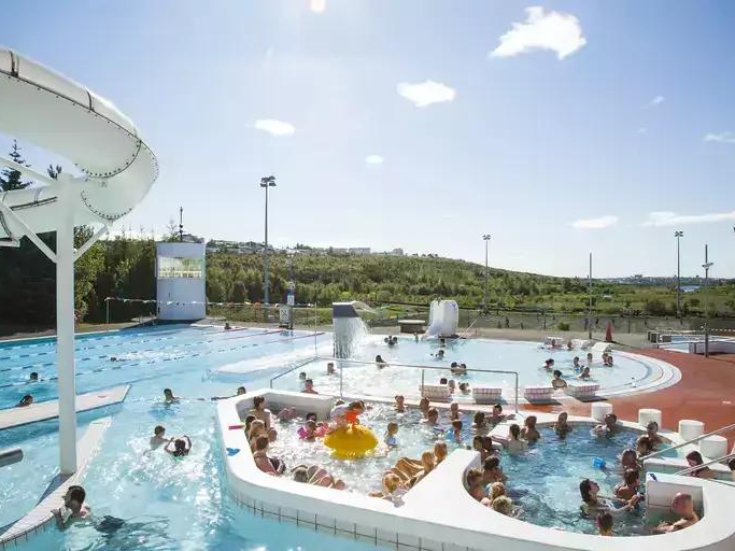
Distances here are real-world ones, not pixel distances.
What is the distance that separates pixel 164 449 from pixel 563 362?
14.3 m

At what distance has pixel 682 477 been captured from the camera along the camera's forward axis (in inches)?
259

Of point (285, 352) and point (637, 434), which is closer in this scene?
point (637, 434)

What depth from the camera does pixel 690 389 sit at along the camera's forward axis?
1360cm

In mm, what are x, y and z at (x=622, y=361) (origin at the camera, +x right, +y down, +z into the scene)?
(8829, 2966, 18451)

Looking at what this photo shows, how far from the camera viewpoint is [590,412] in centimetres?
1162

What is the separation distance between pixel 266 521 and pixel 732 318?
32.9 meters

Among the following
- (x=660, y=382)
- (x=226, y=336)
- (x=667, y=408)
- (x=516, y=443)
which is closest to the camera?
(x=516, y=443)

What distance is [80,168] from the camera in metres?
6.38

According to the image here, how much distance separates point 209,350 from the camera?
68.4 ft

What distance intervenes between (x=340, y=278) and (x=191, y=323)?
39.3 metres

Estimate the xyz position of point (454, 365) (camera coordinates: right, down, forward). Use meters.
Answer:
(2.49, 2.57, 15.22)

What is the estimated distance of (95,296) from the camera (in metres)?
31.2

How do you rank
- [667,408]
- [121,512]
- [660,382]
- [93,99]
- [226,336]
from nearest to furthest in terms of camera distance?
1. [93,99]
2. [121,512]
3. [667,408]
4. [660,382]
5. [226,336]

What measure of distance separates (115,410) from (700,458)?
37.3 ft

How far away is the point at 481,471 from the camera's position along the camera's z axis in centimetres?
709

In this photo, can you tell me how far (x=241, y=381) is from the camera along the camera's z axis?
51.5ft

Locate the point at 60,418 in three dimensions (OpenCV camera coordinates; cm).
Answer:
(-410, 191, 708)

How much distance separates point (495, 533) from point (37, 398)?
522 inches

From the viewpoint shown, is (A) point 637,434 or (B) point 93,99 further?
(A) point 637,434

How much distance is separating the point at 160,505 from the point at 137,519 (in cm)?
46

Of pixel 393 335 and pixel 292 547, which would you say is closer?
pixel 292 547

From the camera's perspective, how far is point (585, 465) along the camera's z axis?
8.69 meters
